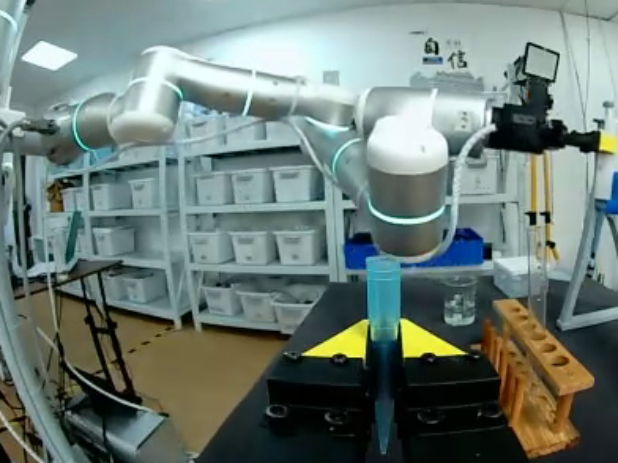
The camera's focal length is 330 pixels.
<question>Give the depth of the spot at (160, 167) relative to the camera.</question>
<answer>239.5 centimetres</answer>
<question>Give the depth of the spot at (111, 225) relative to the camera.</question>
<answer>321.7 centimetres</answer>
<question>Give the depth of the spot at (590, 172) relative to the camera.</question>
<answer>195.9 centimetres</answer>
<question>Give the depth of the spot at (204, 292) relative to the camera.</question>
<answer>276.7 centimetres</answer>
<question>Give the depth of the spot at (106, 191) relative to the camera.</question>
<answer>269.8 centimetres</answer>
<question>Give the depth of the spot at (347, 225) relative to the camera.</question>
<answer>248.7 centimetres</answer>
